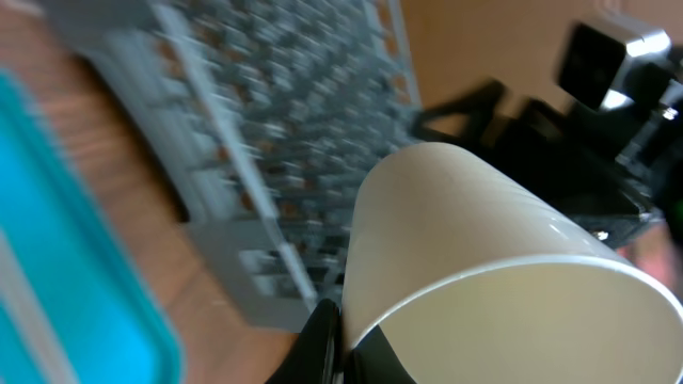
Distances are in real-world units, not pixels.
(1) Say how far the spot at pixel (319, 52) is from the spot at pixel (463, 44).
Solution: Around 387 mm.
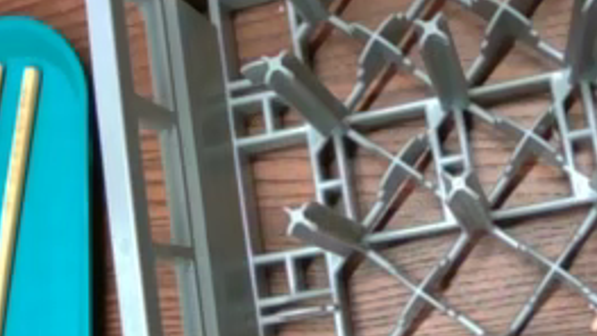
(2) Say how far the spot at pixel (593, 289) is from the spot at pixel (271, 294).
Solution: Around 138 mm.
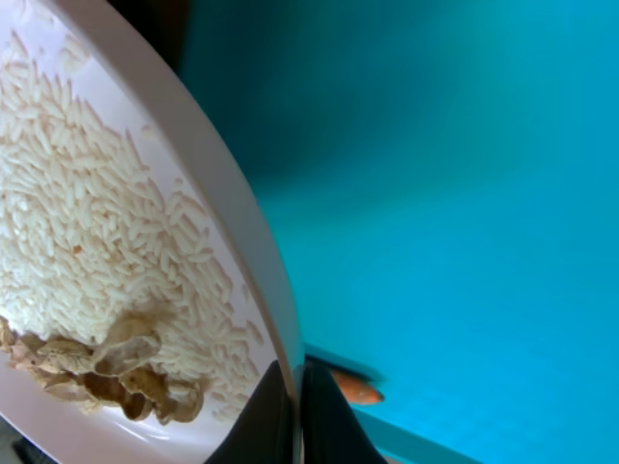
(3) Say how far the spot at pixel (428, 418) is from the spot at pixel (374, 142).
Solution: Around 192 mm.
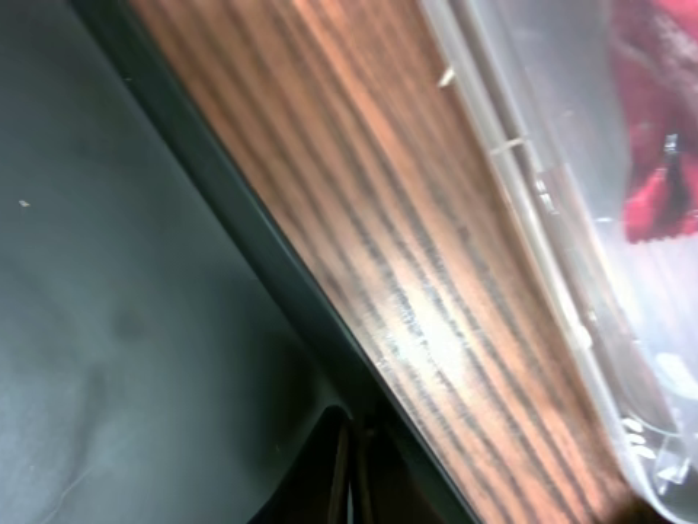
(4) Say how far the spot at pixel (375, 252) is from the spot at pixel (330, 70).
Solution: Around 45 mm.
